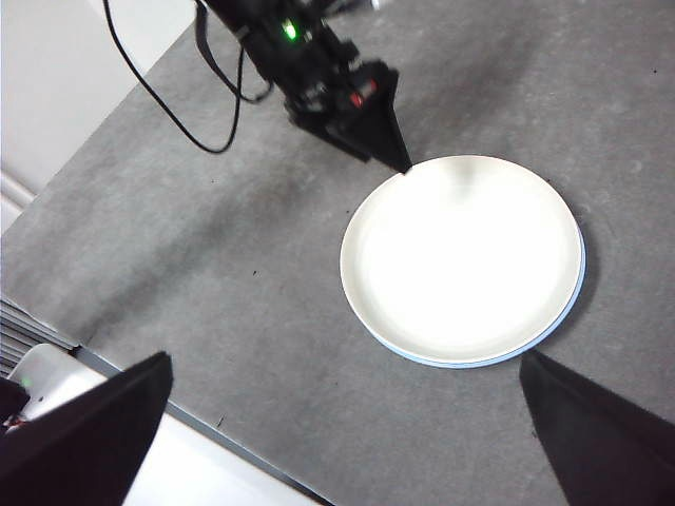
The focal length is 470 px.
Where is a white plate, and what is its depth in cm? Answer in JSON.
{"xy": [462, 255], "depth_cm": 43.6}
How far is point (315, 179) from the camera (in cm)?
55.8
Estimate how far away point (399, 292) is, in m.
0.434
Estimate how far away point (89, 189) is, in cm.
71.9
